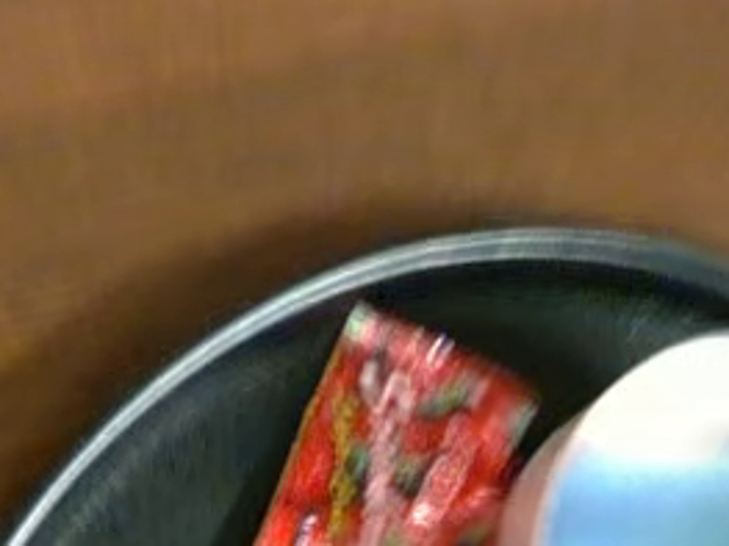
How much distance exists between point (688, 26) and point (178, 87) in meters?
0.18

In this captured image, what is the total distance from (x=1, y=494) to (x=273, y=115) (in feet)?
0.42

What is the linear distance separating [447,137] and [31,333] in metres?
0.14

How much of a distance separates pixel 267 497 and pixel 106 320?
0.06 m

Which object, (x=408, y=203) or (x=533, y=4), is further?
(x=533, y=4)

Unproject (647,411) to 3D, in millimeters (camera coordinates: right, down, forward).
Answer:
(67, 33, 217)

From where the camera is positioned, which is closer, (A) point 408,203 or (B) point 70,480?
(B) point 70,480

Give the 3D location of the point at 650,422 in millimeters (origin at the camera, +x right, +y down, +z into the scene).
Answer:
(68, 36, 218)

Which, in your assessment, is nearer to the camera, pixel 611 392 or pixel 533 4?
pixel 611 392

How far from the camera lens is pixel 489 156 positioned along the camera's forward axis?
0.923 feet

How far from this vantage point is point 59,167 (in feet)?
0.78

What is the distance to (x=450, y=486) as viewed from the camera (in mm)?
230

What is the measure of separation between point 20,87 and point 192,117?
0.05m

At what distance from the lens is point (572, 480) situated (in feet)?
0.69

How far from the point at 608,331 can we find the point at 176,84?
0.14 meters

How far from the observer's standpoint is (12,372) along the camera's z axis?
0.719 feet

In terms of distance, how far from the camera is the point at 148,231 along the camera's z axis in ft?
0.79

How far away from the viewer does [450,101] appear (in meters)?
0.28

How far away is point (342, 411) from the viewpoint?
9.09 inches

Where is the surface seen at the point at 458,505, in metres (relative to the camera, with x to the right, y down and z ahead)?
(0.024, 0.060, 0.229)

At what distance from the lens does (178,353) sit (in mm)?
209

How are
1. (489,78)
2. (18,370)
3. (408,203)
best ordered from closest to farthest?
(18,370) < (408,203) < (489,78)

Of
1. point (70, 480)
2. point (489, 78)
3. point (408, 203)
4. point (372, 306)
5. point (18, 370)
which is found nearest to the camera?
point (70, 480)
